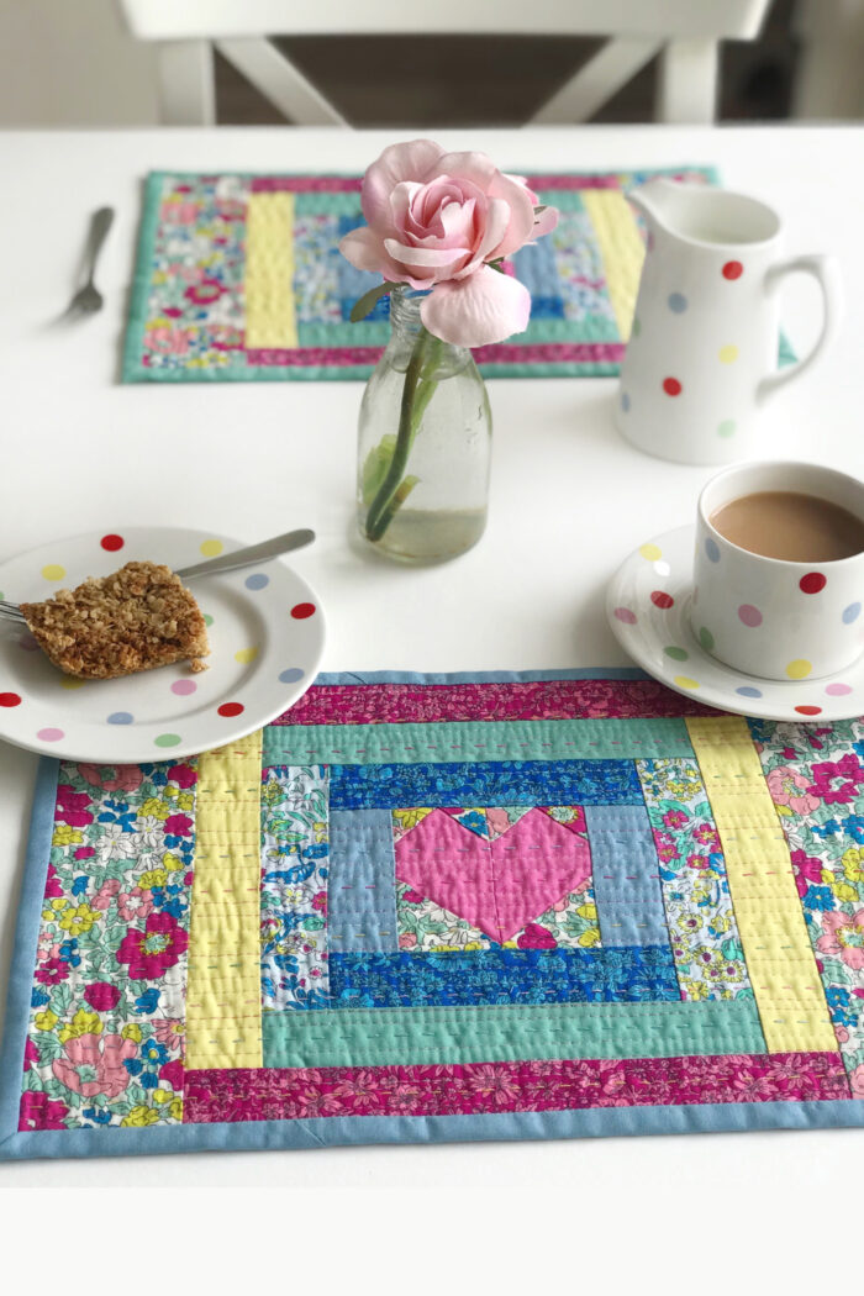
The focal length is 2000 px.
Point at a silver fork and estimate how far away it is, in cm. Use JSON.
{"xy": [90, 257], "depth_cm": 130.1}
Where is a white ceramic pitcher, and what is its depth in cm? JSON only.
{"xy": [710, 322], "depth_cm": 112.9}
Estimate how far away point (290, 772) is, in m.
0.987
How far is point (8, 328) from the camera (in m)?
1.252
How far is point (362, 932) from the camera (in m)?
0.929
